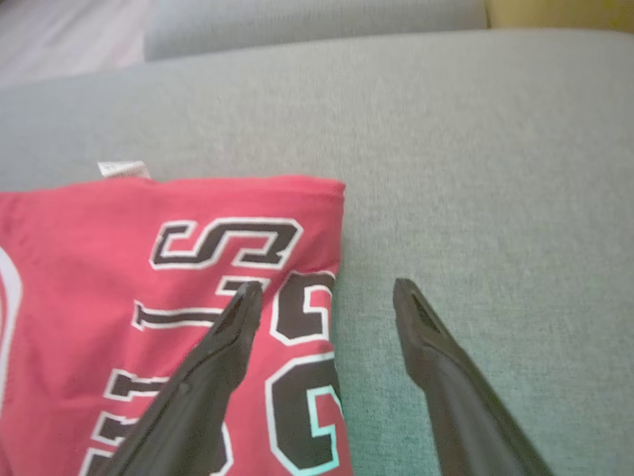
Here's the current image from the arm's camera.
Input: distance from camera to point (100,344)? Give it in centimetres.
Output: Roughly 14.1 cm from the viewpoint.
Input: I'd like to know the distance between point (266,79) and point (583,99). Give it in centimetres.
Output: Best guess: 25.4 cm.
Input: Order point (419,49) and point (341,151) by distance to the camera: which is closest?
Output: Looks like point (341,151).
